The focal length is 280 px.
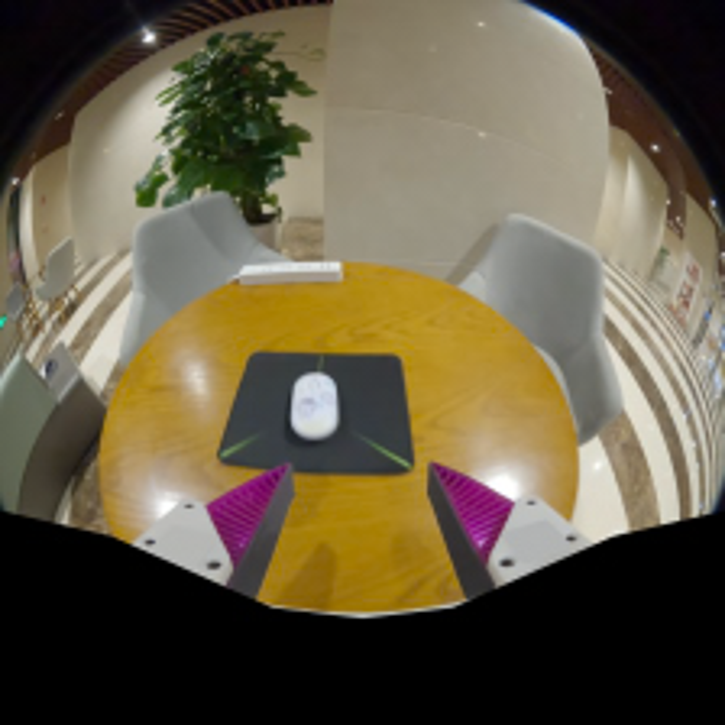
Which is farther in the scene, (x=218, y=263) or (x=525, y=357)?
(x=218, y=263)

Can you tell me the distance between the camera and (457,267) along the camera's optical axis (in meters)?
1.17

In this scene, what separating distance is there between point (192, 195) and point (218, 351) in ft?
3.46

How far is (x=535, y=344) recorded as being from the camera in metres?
1.03

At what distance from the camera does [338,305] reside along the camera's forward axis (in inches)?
21.67

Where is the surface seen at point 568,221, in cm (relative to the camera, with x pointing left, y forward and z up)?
(-103.3, 100.1, 70.5)

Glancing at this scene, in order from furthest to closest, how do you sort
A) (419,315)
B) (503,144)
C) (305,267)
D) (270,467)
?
(503,144), (305,267), (419,315), (270,467)

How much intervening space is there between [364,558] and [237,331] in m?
0.42

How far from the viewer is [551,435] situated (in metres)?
0.35

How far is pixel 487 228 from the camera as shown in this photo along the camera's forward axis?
1.03 m

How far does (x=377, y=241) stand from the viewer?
1.04 m

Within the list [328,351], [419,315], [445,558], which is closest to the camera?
[445,558]

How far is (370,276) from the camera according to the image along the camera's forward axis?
642mm

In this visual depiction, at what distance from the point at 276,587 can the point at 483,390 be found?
395mm

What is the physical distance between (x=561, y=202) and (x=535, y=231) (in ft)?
1.23

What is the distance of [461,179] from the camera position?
34.56 inches

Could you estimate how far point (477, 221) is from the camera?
1.01m

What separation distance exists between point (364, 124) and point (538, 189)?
2.627ft

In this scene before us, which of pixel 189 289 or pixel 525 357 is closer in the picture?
pixel 525 357

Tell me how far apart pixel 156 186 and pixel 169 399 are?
1.56 meters

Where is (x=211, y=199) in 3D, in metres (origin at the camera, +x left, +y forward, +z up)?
(0.639, 0.923, 0.688)

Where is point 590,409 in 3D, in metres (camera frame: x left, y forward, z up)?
(-0.733, 0.677, -0.154)

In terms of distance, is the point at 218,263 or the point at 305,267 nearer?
the point at 305,267
